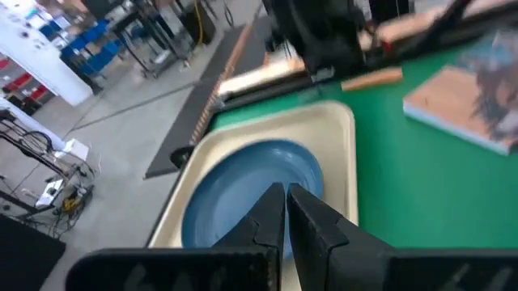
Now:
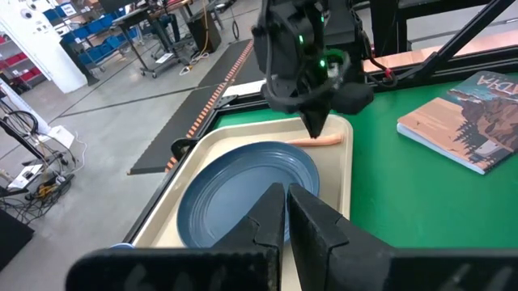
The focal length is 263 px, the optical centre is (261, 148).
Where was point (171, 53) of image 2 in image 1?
[169, 51]
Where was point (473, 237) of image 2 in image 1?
[502, 231]
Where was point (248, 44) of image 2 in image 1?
[243, 29]
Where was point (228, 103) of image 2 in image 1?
[223, 102]
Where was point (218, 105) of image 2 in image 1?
[213, 106]
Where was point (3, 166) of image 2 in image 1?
[28, 186]
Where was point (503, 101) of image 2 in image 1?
out of view
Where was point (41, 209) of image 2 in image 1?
[69, 222]
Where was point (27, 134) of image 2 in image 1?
[44, 153]
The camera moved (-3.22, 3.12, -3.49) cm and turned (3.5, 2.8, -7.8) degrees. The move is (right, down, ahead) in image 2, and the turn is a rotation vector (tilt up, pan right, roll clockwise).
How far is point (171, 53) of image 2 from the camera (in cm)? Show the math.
In image 1: (169, 51)
Lens distortion: small
With the camera's turn undone = (169, 51) rotated by (-3.5, -2.8, 7.8) degrees = (170, 55)
Parallax in y = 55 - 53 = 2 px, too small to triangulate
Estimated depth ≈ 541.5 cm
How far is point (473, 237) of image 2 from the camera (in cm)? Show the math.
In image 1: (502, 231)
Lens distortion: small
With the camera's turn undone = (502, 231) rotated by (-3.5, -2.8, 7.8) degrees = (471, 276)
Parallax in y = 276 - 237 = 39 px
Pixels from centre = 276 - 148 = 128 px
Depth = (focal length · move down - pixels from centre · move ahead) / parallax = (263 · 3.12 - 128 · (-3.49)) / 39 = (820.56 - (-446.72)) / 39 = 1267.28 / 39 = 32.5 cm
